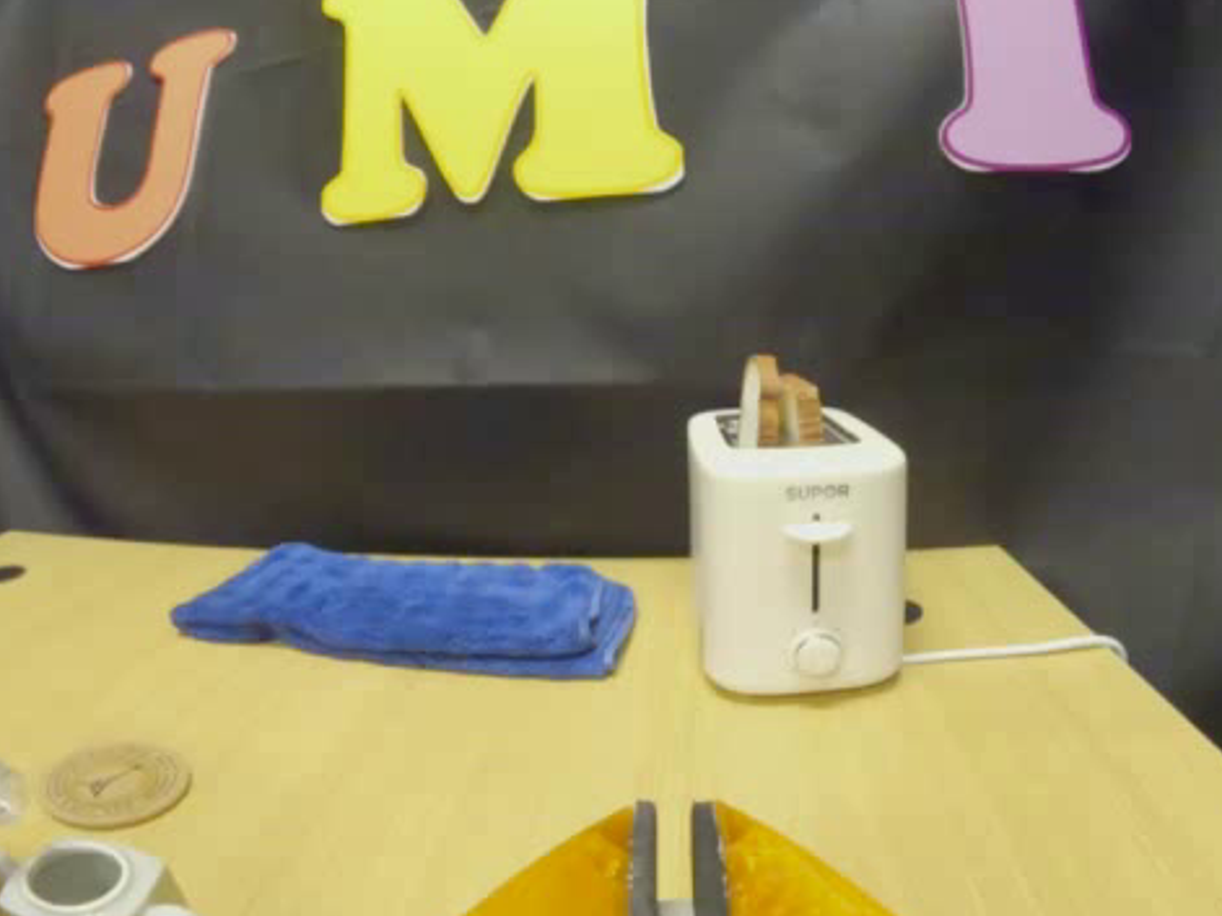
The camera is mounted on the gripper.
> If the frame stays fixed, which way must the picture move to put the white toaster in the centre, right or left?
Left
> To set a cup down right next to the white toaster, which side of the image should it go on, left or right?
Right
